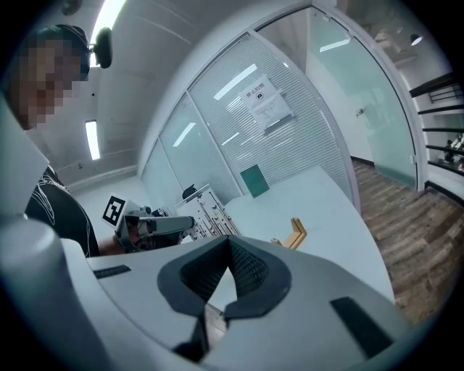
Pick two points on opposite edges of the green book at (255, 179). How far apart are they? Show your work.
Physical span ≈ 17.0 cm
Edge pixels: (246, 185), (263, 176)
Span in pixels = √((263 - 246)² + (185 - 176)²) = 19 px
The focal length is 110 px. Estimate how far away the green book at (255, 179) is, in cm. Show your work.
Distance = focal length × physical span / span in pixels = 110 × 17.0 / 19 = 98.4 cm
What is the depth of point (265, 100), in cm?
84.0
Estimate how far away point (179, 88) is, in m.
1.273
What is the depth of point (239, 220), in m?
0.660
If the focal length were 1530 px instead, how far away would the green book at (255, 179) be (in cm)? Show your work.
Distance = focal length × physical span / span in pixels = 1530 × 17.0 / 19 = 1368.9 cm
